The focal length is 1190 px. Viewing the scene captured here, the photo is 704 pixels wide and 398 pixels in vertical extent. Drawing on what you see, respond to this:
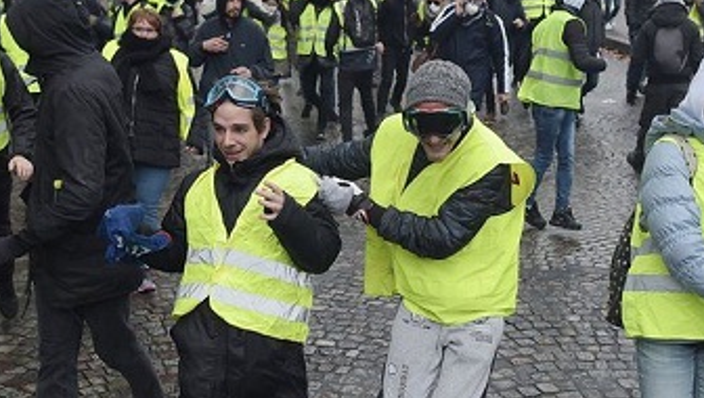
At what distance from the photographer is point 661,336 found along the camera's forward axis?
385 centimetres

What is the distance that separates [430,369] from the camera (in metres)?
4.05

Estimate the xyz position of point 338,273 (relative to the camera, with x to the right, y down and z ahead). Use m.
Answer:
(-0.09, 0.51, 8.11)

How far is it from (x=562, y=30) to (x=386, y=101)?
522 cm

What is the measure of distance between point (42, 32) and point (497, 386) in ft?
9.46

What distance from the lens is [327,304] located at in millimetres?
7353

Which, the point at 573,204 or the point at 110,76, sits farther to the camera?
the point at 573,204

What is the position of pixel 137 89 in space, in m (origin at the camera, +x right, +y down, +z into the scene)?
(-1.31, -0.67, 7.31)

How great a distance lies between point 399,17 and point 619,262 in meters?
9.95

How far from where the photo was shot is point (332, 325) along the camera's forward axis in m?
6.94

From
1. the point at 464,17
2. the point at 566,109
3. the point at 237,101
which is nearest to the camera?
the point at 237,101

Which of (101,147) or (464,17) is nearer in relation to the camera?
(101,147)

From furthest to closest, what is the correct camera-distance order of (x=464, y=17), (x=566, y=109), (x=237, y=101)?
(x=464, y=17)
(x=566, y=109)
(x=237, y=101)

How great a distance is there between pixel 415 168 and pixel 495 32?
7.19 metres

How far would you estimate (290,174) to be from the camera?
3.86 meters

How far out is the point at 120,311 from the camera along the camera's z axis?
15.7ft

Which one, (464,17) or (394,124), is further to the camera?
(464,17)

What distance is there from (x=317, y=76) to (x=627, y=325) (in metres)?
10.4

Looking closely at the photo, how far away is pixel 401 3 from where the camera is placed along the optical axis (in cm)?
1380

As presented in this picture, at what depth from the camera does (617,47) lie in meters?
23.8

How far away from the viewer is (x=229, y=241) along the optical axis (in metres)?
3.84

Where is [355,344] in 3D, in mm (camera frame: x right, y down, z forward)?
(18, 813, 6602)

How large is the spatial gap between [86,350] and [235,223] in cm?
299
